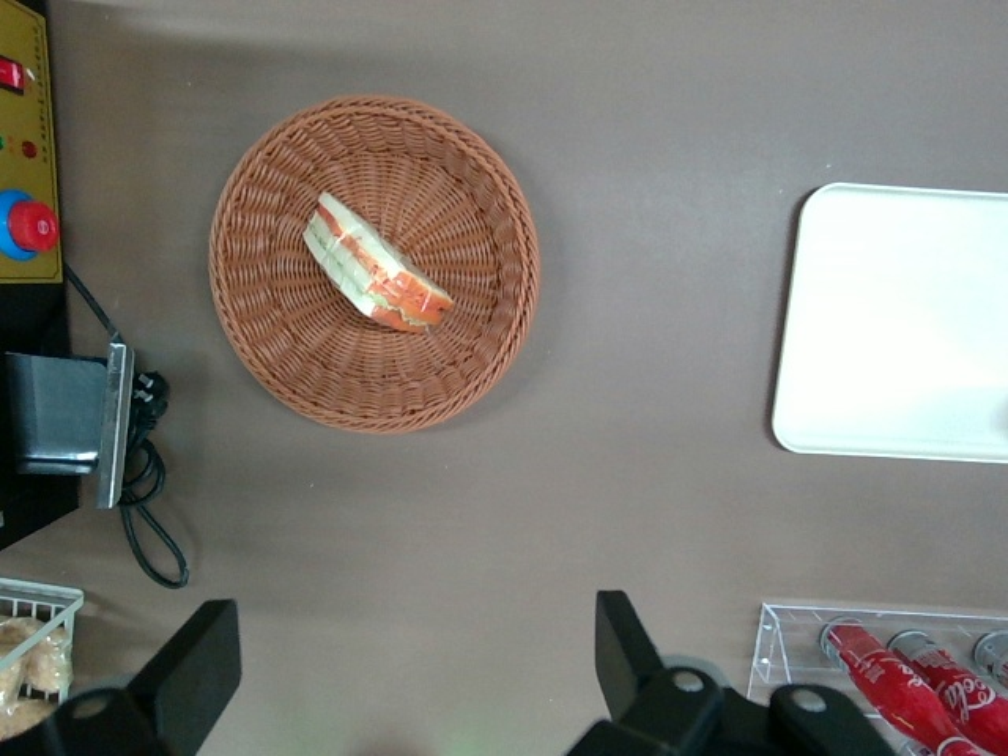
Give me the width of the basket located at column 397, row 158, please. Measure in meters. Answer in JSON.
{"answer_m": 0.291}
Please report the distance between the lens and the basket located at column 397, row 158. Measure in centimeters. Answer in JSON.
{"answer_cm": 56.1}
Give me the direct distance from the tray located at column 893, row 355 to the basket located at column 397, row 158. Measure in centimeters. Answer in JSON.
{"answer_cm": 52.5}
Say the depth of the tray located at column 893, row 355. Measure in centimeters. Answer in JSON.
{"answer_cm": 61.2}
